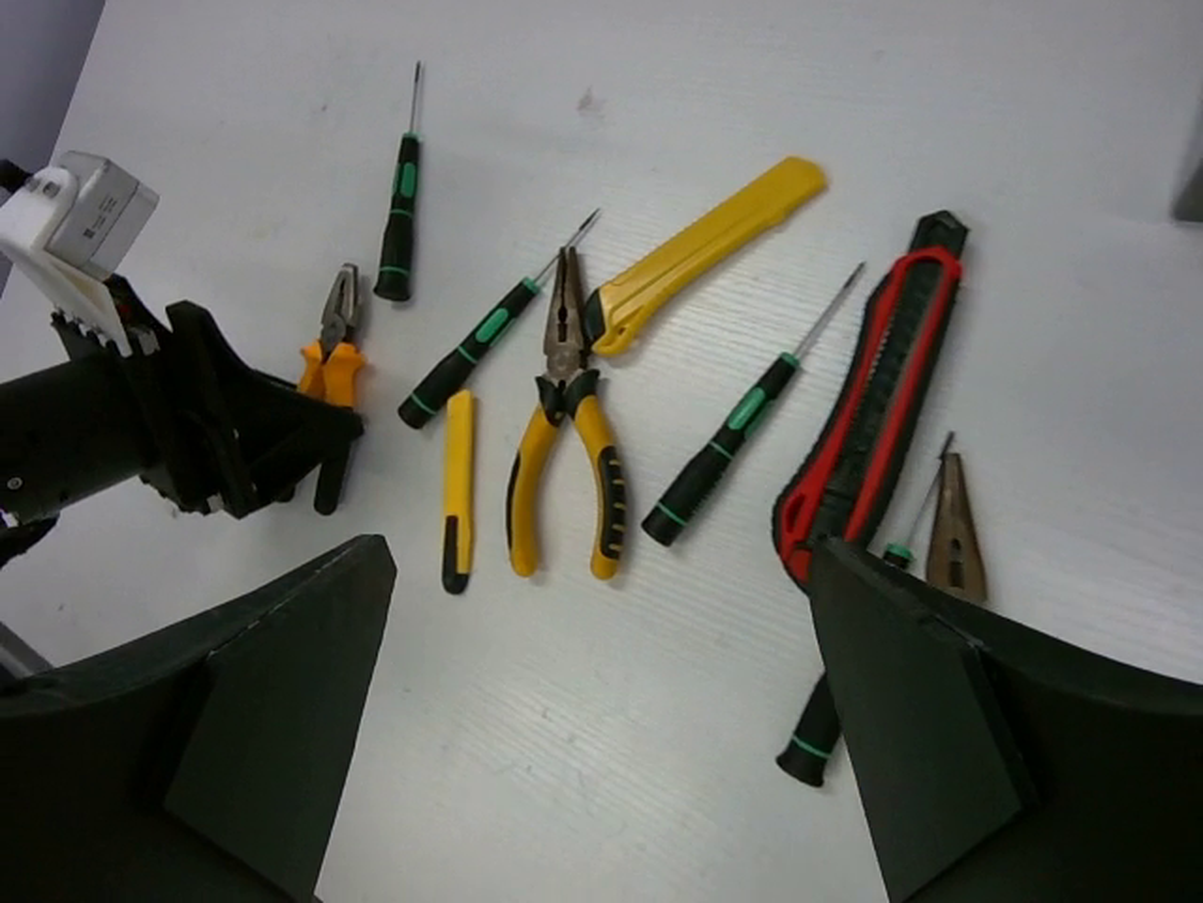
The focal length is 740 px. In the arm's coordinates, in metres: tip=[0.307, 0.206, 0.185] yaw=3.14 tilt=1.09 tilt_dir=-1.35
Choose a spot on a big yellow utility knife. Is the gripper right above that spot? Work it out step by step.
Big yellow utility knife: pixel (705, 245)
Where the gripper would land: (773, 570)
Gap right in the picture ~ -0.020 m
Gap up in the picture ~ 0.145 m
Picture right, in the arm's axes = (cos(yaw), sin(yaw)) = (cos(3.14), sin(3.14)) = (-1.000, 0.002)
Picture up, in the arm's axes = (-sin(yaw), cos(yaw)) = (-0.002, -1.000)
Move = gap right * picture right + gap up * picture up = -0.020 * (-1.000, 0.002) + 0.145 * (-0.002, -1.000) = (0.020, -0.145) m
Target = tip + move = (0.307, 0.206) + (0.020, -0.145) = (0.327, 0.061) m
Length of the move = sqrt(0.020**2 + (-0.145)**2) = 0.146 m
Lined up (within 0.02 m)? 0.146 >= 0.02, so no
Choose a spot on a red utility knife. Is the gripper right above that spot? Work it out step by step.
Red utility knife: pixel (874, 405)
Where the gripper would land: (773, 570)
Gap right in the picture ~ 0.046 m
Gap up in the picture ~ 0.063 m
Picture right, in the arm's axes = (cos(yaw), sin(yaw)) = (cos(3.14), sin(3.14)) = (-1.000, 0.002)
Picture up, in the arm's axes = (-sin(yaw), cos(yaw)) = (-0.002, -1.000)
Move = gap right * picture right + gap up * picture up = 0.046 * (-1.000, 0.002) + 0.063 * (-0.002, -1.000) = (-0.046, -0.063) m
Target = tip + move = (0.307, 0.206) + (-0.046, -0.063) = (0.261, 0.143) m
Length of the move = sqrt((-0.046)**2 + (-0.063)**2) = 0.078 m
Lined up (within 0.02 m)? 0.078 >= 0.02, so no
